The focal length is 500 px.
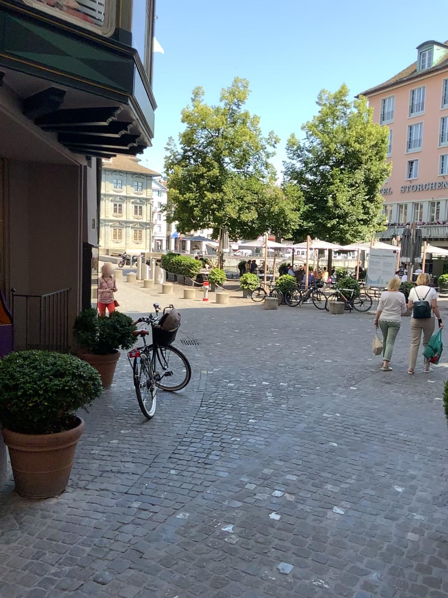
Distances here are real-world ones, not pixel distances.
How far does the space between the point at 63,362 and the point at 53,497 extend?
0.94 meters

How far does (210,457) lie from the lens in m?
4.34

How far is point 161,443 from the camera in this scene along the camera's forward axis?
464 centimetres

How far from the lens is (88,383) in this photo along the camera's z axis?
361cm

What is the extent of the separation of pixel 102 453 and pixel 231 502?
1.38 m

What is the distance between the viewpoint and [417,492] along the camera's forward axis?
12.4ft

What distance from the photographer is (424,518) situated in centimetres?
338

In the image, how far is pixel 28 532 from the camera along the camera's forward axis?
305 centimetres

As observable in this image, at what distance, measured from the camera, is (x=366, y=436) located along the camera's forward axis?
4.98 metres

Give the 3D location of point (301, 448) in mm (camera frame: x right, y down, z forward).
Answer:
(705, 1401, 4613)

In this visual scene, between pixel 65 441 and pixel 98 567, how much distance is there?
97 cm

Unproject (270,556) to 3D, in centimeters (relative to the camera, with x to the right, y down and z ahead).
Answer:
(26, 150, 288)

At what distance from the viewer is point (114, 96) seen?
4320 millimetres

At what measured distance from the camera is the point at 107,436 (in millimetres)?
4754

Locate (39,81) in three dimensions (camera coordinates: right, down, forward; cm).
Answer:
(-144, -168, 388)

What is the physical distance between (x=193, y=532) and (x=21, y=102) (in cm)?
366
